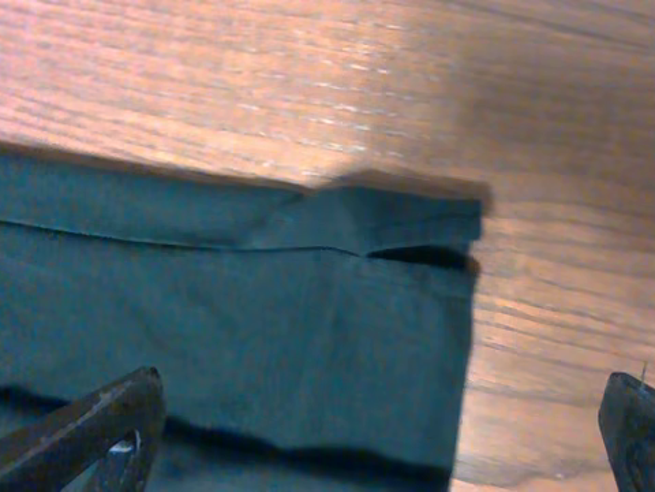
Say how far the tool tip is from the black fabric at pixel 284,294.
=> Approx. 98 mm.
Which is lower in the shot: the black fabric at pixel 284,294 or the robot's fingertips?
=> The robot's fingertips.
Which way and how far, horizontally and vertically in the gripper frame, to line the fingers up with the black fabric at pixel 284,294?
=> Left: 41 mm and down: 24 mm.
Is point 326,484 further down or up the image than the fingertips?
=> Down.
